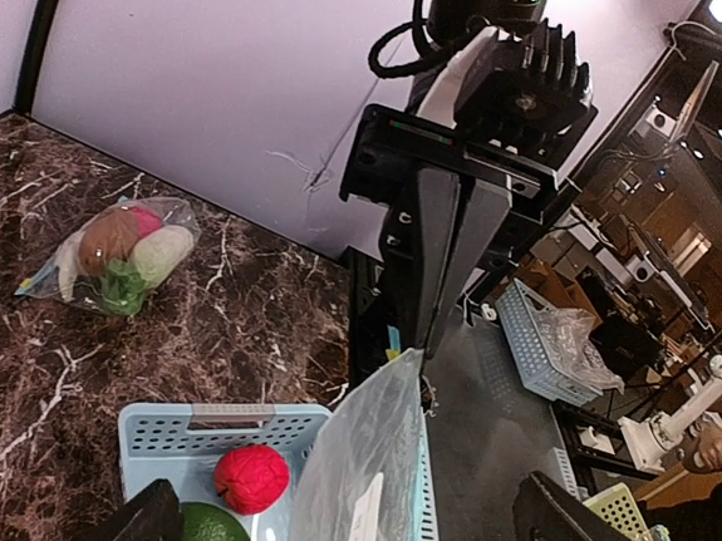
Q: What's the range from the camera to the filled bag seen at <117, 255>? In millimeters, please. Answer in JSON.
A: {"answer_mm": 380}
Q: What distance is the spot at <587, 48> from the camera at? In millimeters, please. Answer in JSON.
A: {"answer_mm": 608}
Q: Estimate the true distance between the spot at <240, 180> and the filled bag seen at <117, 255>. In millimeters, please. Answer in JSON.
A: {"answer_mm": 402}
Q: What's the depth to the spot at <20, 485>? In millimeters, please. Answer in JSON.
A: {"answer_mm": 251}
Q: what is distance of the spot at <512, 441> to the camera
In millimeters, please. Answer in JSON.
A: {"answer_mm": 680}
